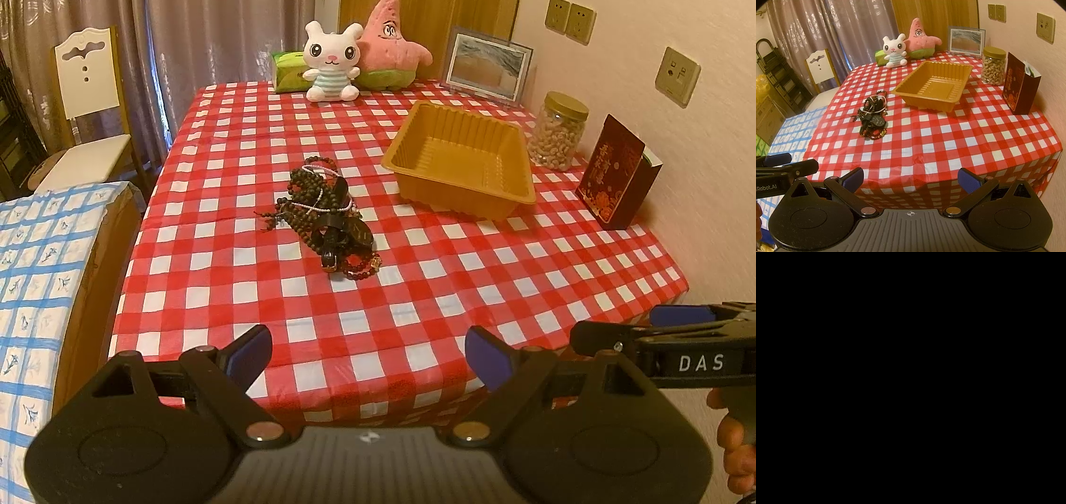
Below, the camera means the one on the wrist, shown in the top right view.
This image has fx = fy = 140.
How far back from the lens is the spot at pixel (879, 43)? Measure in inches. A rough figure will do. Answer in JSON. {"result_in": 57}
How far back from the lens is the dark red paper gift bag seen at (1020, 85)? Measure in inches. A rough figure will do. Answer in JSON. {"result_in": 11}
How far back from the lens is the gold lid seen at (994, 52)? Measure in inches. A rough figure will do. Answer in JSON. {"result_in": 16}
How far back from the lens is the black wristwatch seen at (877, 120)? Measure in inches. A rough figure will do. Answer in JSON. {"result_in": 16}
